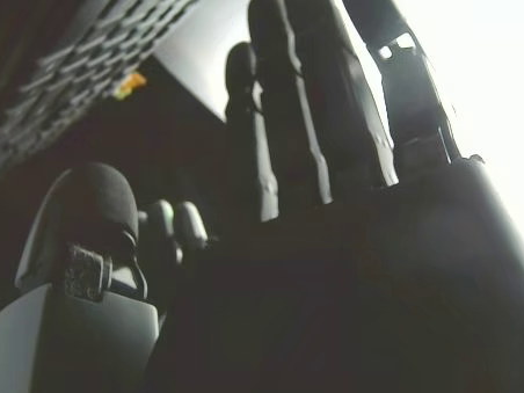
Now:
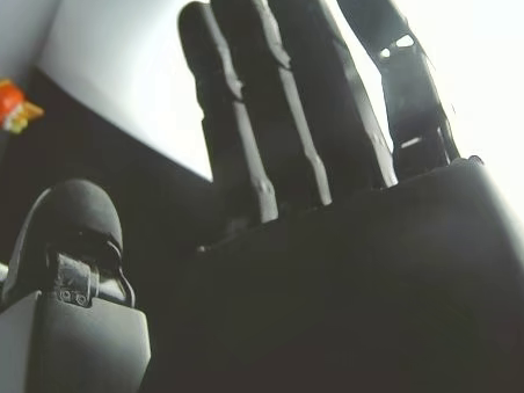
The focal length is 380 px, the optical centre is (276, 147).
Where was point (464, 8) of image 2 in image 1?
out of view
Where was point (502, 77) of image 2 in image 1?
out of view
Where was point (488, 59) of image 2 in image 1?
out of view
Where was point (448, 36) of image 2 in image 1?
out of view
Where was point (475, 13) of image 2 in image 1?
out of view
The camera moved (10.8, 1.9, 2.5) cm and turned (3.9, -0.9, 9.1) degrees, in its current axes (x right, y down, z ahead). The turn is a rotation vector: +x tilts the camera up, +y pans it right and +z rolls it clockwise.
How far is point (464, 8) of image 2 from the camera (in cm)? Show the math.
In image 1: out of view, so can't triangulate
Estimated depth ~ 38.0 cm
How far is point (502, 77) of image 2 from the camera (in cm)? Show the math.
In image 1: out of view, so can't triangulate
Estimated depth ~ 41.8 cm
